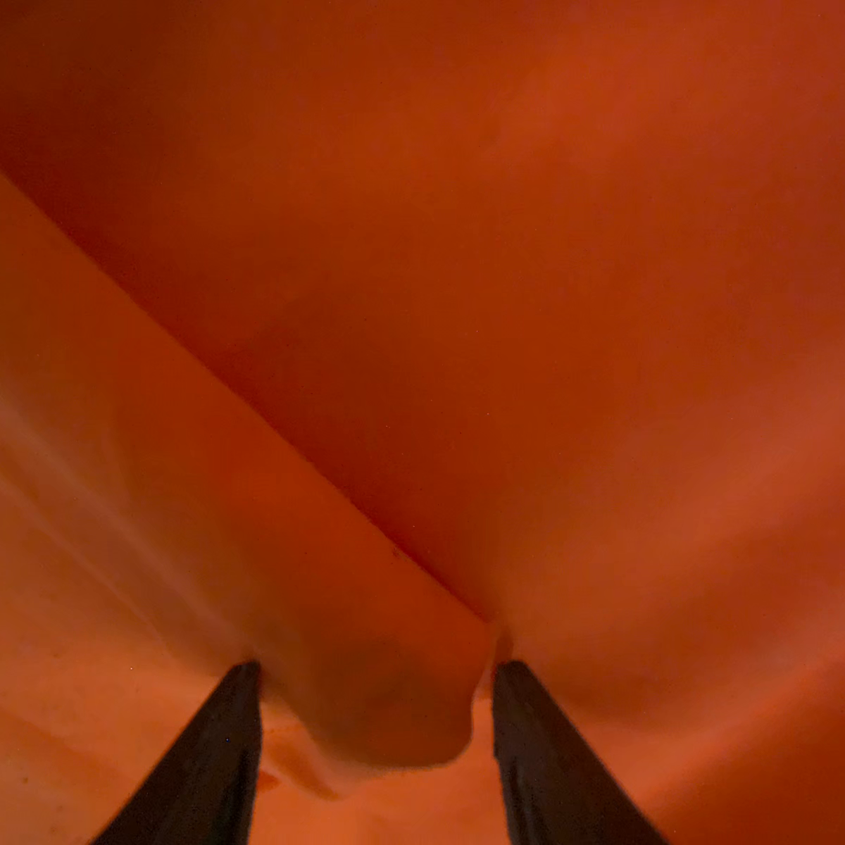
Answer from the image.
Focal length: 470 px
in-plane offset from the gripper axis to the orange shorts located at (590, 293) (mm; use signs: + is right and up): +32, +71
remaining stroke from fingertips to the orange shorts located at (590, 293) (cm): 1.0
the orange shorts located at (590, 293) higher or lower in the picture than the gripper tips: higher
